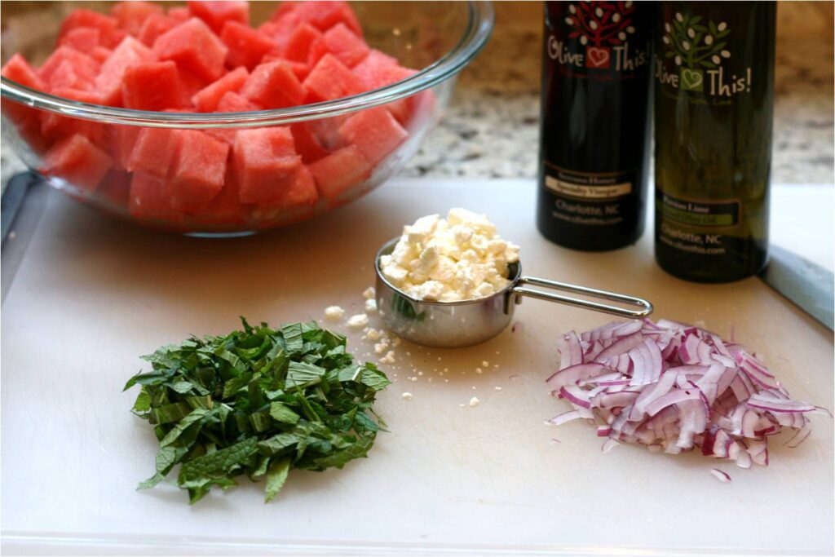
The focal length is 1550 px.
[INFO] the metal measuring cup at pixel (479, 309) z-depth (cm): 70.1
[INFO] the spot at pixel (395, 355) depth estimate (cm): 71.2
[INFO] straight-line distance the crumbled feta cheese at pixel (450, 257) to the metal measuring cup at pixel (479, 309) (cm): 2.7
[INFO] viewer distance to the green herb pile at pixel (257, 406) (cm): 64.7
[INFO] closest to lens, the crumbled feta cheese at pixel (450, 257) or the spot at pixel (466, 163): crumbled feta cheese at pixel (450, 257)
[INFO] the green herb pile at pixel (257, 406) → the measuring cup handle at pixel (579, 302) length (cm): 15.8
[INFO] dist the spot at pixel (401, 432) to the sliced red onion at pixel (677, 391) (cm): 11.9
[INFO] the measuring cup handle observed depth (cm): 70.5
